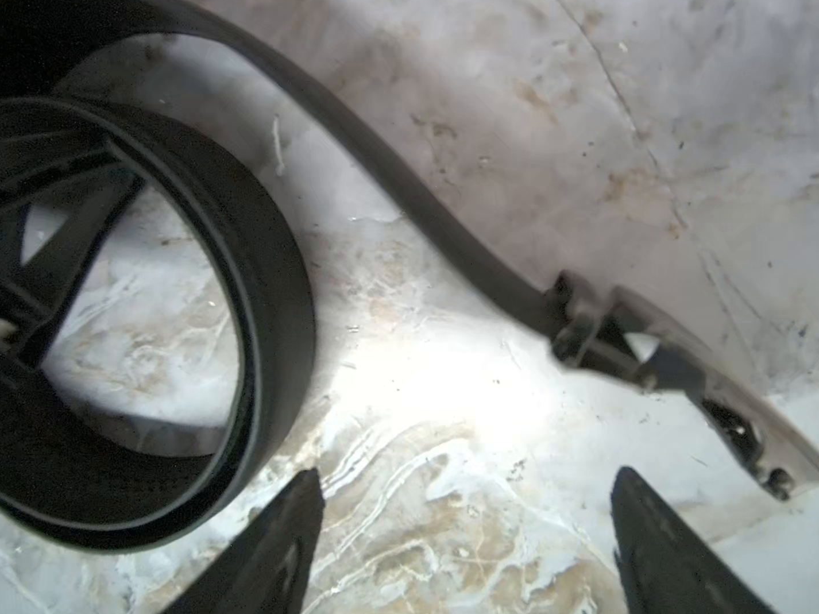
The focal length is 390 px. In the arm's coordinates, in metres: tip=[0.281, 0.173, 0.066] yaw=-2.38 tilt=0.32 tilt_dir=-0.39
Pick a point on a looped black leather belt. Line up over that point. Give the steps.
Looped black leather belt: at (18, 142)
Spot straight below the gripper: (488, 389)
Gap right in the image: about -0.122 m
Gap up in the image: about 0.079 m
Image right, in the arm's axes = (cos(yaw), sin(yaw)) = (cos(-2.38), sin(-2.38)) = (-0.724, -0.690)
Image up, in the arm's axes = (-sin(yaw), cos(yaw)) = (0.690, -0.724)
Move = gap right * image right + gap up * image up = -0.122 * (-0.724, -0.690) + 0.079 * (0.690, -0.724) = (0.143, 0.027) m
Goal = tip + move = (0.281, 0.173) + (0.143, 0.027) = (0.424, 0.200) m
Distance to move = sqrt(0.143^2 + 0.027^2) = 0.146 m
Lined up before the move (within 0.02 m)? 0.146 >= 0.02, so no
